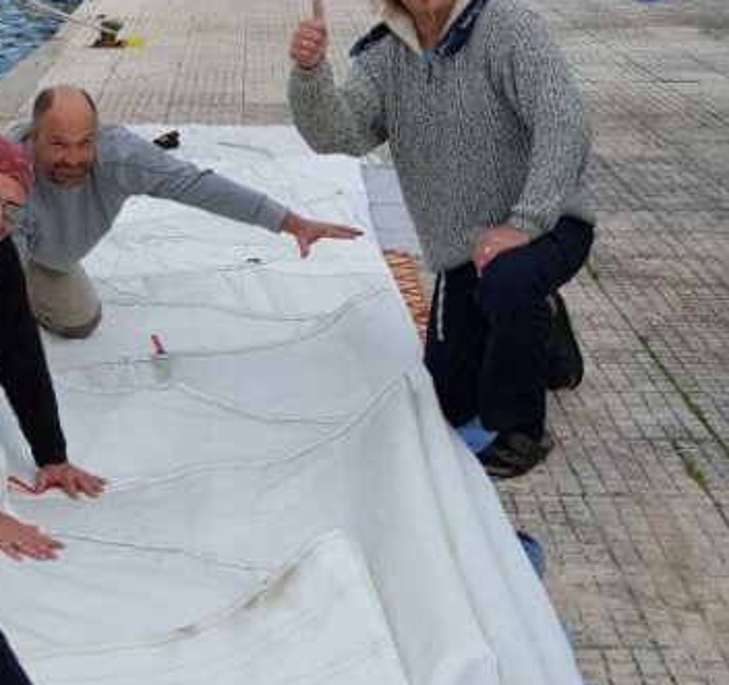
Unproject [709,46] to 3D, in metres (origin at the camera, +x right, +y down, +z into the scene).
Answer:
(2.67, -2.30, 13.21)

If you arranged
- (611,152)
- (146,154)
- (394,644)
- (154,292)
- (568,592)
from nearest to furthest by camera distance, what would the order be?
(394,644) → (568,592) → (146,154) → (154,292) → (611,152)

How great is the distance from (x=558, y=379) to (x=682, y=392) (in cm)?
43

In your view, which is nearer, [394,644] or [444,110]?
[394,644]

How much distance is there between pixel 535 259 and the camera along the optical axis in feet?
15.4

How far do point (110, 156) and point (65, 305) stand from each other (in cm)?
69

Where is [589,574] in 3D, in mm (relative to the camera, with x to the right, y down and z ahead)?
(562, 582, 4328)

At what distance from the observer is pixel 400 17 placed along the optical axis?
484 centimetres

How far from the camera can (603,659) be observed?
3.92 m

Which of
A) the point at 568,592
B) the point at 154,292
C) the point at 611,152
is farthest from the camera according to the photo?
the point at 611,152

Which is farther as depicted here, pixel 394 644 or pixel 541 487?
pixel 541 487

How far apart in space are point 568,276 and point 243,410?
1081 millimetres

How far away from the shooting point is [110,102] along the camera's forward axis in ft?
34.1

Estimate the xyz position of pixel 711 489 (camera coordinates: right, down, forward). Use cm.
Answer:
(98, 41, 487)

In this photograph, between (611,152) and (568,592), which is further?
(611,152)

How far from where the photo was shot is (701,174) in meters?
8.82

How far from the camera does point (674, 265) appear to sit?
23.4ft

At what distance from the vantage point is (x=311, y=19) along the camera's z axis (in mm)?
5027

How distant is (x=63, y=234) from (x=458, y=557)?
6.78 ft

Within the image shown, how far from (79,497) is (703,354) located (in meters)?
2.48

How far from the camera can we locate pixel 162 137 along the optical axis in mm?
8507

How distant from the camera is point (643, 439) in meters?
5.24

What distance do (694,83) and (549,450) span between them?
6978mm
